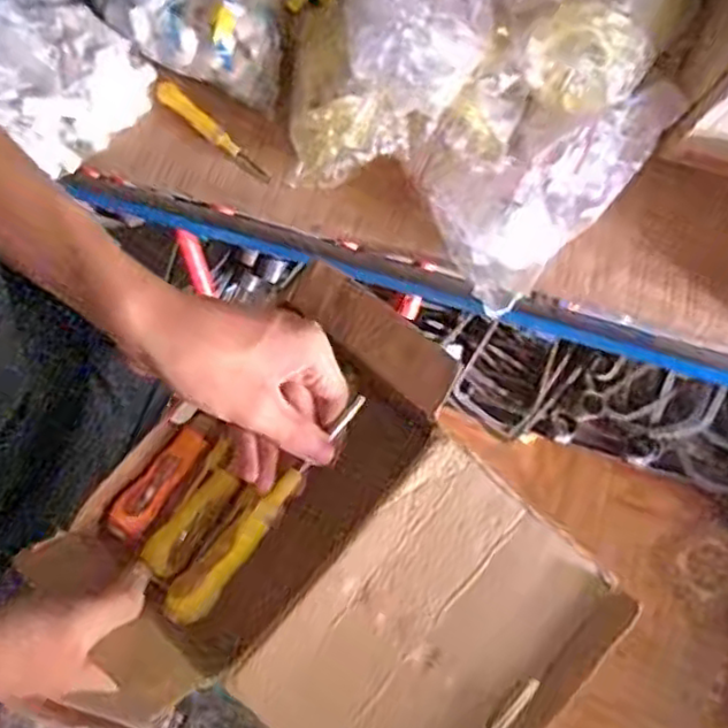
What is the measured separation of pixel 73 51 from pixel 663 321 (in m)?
0.615

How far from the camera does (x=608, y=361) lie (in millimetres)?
1232

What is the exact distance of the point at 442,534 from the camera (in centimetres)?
41.7

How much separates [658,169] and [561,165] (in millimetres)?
158

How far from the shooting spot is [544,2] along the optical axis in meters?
0.640

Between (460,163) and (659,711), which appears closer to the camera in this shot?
(460,163)

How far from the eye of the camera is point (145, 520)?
44.4cm

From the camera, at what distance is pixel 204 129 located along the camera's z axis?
0.746m

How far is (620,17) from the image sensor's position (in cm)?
64.9

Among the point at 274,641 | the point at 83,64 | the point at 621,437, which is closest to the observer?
the point at 274,641

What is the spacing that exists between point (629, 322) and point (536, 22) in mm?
288

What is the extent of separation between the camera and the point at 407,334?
16.80 inches

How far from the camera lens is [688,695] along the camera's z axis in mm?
1431

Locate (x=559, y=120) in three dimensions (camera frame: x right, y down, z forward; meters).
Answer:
(0.173, -0.221, 0.700)

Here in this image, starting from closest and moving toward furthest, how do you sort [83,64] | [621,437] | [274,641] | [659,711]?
[274,641] → [83,64] → [621,437] → [659,711]

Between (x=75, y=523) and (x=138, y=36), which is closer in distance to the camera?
(x=75, y=523)

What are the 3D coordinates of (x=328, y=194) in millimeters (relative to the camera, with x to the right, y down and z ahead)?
(-38, -169, 749)

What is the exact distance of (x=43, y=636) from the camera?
35.4 centimetres

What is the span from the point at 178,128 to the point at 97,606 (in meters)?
0.524

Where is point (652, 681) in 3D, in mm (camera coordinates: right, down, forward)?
(522, 581, 1472)

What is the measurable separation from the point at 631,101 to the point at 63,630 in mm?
633

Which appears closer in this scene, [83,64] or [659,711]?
[83,64]

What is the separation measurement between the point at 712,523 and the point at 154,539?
1.261m
